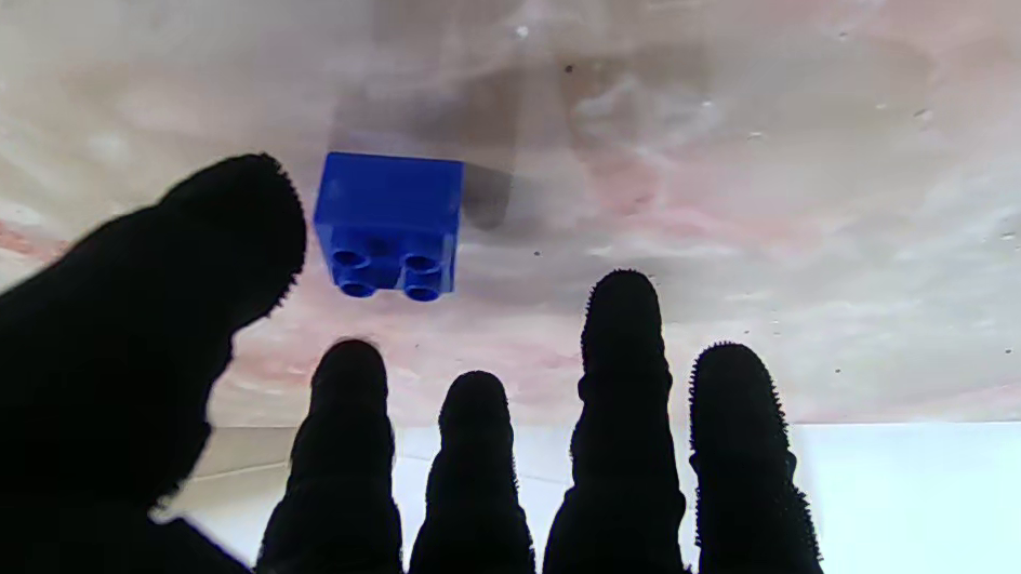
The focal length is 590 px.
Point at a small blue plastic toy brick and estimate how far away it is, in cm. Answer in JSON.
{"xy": [389, 195], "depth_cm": 13.2}
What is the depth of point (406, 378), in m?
0.291
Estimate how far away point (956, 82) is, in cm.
11.4
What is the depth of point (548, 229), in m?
0.166
